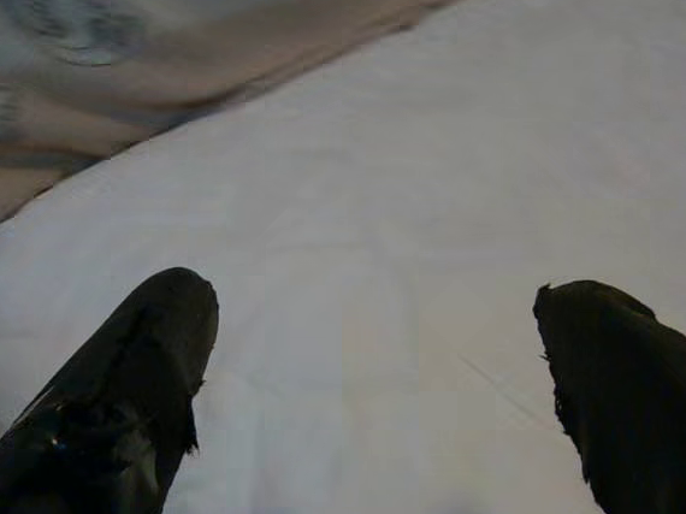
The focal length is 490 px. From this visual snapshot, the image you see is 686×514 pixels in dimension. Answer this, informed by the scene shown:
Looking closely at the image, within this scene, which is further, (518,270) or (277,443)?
(518,270)

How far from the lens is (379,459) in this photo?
8.70 inches

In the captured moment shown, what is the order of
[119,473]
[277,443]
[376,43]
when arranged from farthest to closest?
1. [376,43]
2. [277,443]
3. [119,473]

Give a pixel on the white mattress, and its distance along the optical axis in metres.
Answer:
[438,207], 0.348 metres

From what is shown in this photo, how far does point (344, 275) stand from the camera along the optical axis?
11.85 inches

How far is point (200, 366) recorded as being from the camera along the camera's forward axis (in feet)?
0.298

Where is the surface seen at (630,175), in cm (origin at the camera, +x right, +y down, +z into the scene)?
(22.0, -6.3, 37.6)

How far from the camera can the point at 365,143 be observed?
0.409 metres

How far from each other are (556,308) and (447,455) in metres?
0.149

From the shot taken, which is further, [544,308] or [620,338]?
[544,308]

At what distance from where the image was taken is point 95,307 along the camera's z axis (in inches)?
11.33

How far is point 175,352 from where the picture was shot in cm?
7.9

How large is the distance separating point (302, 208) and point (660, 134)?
316 mm

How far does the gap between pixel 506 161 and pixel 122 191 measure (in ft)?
0.973

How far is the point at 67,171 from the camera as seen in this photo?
398 millimetres

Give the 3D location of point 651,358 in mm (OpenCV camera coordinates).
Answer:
(44, 14, 70)

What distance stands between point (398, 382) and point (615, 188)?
238 millimetres

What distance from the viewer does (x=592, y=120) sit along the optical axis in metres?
0.435
